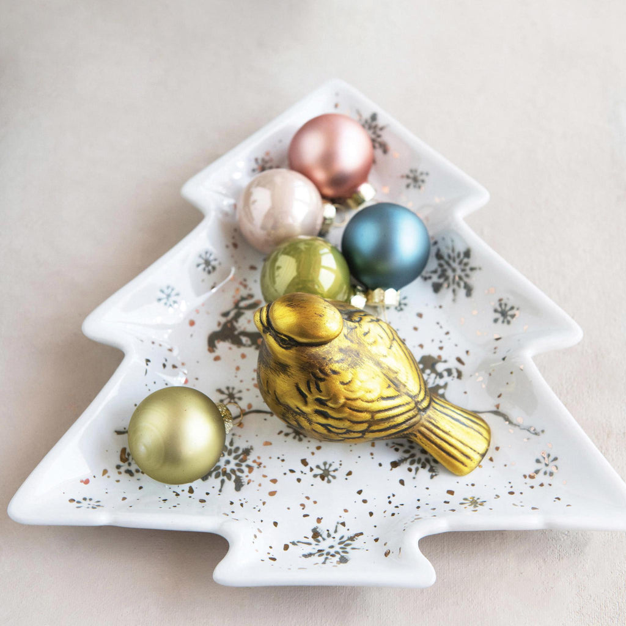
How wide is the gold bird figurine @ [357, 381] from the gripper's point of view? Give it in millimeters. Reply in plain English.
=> My estimate is 47 mm.
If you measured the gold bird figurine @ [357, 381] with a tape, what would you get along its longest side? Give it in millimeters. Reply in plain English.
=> Approximately 96 mm.
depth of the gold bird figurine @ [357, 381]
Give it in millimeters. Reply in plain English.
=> It's 336 mm away.
